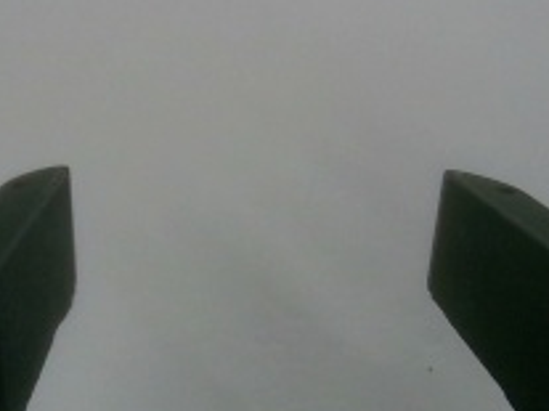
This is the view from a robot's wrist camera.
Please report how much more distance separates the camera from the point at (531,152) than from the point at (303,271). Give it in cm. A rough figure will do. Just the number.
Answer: 3
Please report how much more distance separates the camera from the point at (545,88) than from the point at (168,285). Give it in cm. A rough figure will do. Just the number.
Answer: 6
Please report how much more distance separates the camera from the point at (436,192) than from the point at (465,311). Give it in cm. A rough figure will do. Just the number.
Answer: 13
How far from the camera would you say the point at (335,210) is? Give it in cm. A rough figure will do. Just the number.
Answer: 22
